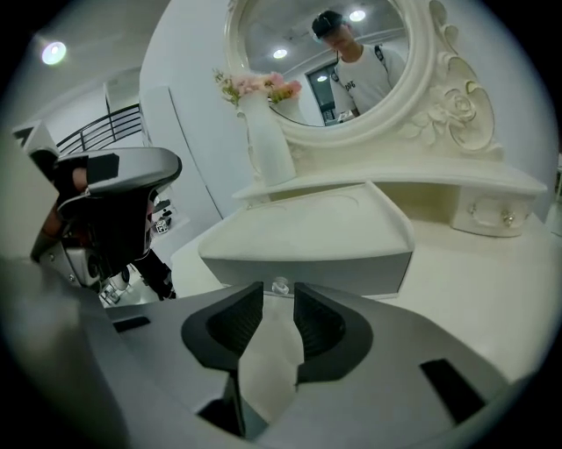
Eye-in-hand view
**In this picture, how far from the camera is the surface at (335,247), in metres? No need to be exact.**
0.10 m

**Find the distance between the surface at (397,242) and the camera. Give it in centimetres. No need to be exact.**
8 cm

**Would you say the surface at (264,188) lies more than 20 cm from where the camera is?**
Yep

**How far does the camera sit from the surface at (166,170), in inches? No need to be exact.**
3 in

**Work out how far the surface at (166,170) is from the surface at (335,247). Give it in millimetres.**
153 mm

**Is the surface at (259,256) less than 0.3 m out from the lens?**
Yep

